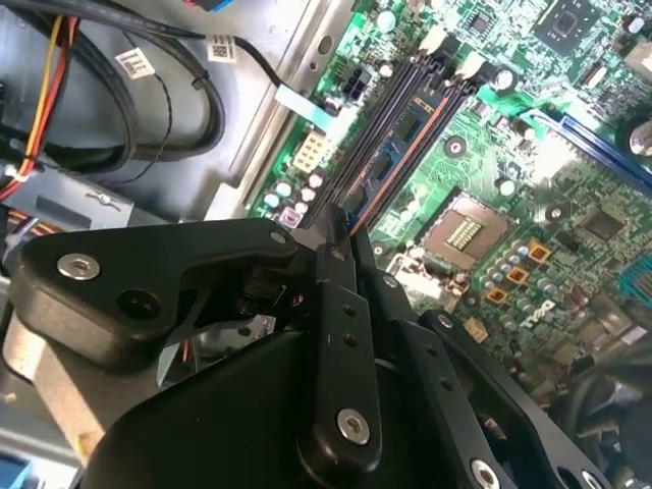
(1) The spot at [39, 433] to the spot at [495, 96], how far?
[A] 24 centimeters [B] 6 centimeters [C] 12 centimeters
Solution: [A]
(2) In three-dimensional space, how far apart are the spot at [315, 104] and the spot at [505, 345]?
[A] 40 centimeters [B] 11 centimeters [C] 21 centimeters
Solution: [C]
(3) How far are the spot at [597, 87] and the spot at [304, 391] from each other?
[A] 22 centimeters [B] 5 centimeters [C] 2 centimeters [D] 10 centimeters
Solution: [A]
(4) Depth check: which is nearer the camera, the spot at [505, 345] or the spot at [623, 46]?
[A] the spot at [505, 345] [B] the spot at [623, 46]
Solution: [B]
(5) Less than 5 centimeters between the lens and the spot at [304, 391]?
[A] No [B] Yes
Solution: [A]
